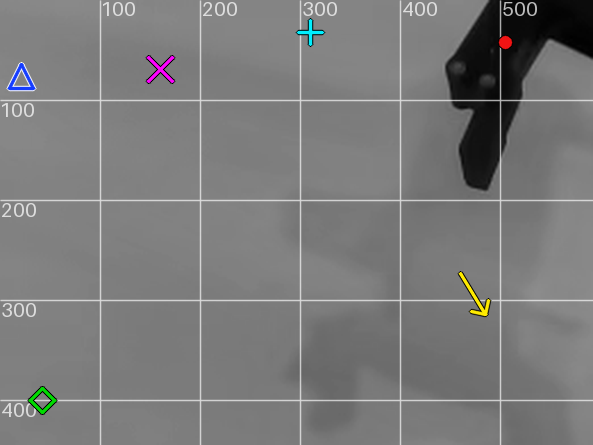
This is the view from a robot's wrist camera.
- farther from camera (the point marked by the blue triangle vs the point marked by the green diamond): the point marked by the blue triangle
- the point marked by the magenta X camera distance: 28in
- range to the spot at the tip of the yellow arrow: 21in
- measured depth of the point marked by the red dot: 17in
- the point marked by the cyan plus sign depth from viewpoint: 31in
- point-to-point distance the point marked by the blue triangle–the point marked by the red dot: 13in
